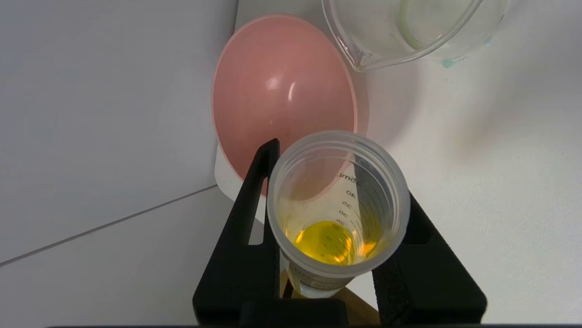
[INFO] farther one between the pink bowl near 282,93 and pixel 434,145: The pink bowl near 282,93.
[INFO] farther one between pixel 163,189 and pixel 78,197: Pixel 163,189.
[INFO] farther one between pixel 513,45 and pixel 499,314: Pixel 499,314.
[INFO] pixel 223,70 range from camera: 27.5 cm.
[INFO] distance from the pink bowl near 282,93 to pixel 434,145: 14.9 cm.
